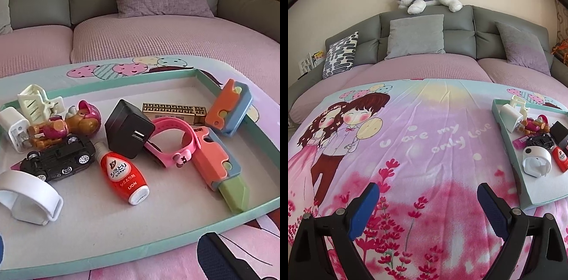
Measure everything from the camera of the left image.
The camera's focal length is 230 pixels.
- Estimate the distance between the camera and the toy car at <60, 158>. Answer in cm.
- ~20.9 cm
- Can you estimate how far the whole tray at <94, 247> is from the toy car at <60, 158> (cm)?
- ~8.9 cm
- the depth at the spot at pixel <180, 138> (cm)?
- ~26.9 cm
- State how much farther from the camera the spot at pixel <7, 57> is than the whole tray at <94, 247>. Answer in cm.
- ~35.9 cm
